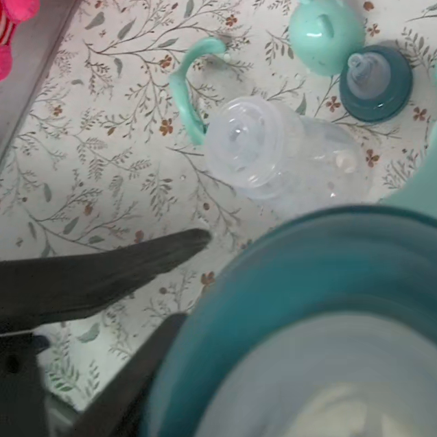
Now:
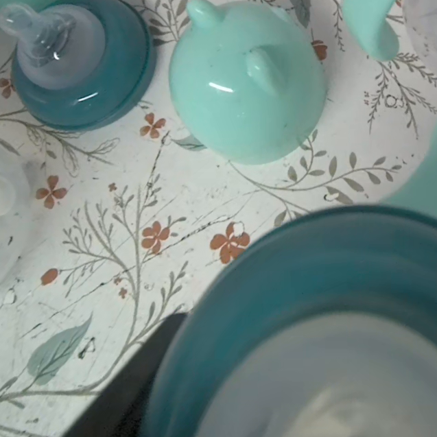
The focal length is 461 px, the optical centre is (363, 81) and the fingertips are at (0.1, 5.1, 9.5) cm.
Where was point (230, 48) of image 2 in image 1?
out of view
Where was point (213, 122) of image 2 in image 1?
out of view
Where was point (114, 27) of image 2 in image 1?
[391, 60]
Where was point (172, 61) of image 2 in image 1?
[431, 72]
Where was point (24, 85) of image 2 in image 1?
[349, 99]
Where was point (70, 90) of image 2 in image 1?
[377, 98]
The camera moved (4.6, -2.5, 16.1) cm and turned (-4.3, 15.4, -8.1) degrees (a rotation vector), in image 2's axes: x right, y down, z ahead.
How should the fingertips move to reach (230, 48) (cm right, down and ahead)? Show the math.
Match in image 1: out of view, so can't triangulate
Depth by eye ≈ 18.5 cm
Right of the camera = (x - centre x) * depth / focal length = (230 - 363) * 18.5 / 461 = -5.3 cm
Down from the camera = (y - centre y) * depth / focal length = (48 - 81) * 18.5 / 461 = -1.3 cm
From the fingertips = (right, down, depth) - fingertips = (-5.3, -1.3, 18.5) - (0.1, 5.1, 9.5) = (-5.4, -6.4, 9.0) cm
Is that point where the fingertips would close? no
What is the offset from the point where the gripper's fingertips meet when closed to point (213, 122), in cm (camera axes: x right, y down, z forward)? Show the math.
Match in image 1: out of view, so can't triangulate
Depth by eye ≈ 19.2 cm
Right of the camera = (x - centre x) * depth / focal length = (213 - 363) * 19.2 / 461 = -6.2 cm
Down from the camera = (y - centre y) * depth / focal length = (122 - 81) * 19.2 / 461 = 1.7 cm
From the fingertips = (right, down, depth) - fingertips = (-6.2, 1.7, 19.2) - (0.1, 5.1, 9.5) = (-6.3, -3.4, 9.7) cm
Is that point where the fingertips would close? no
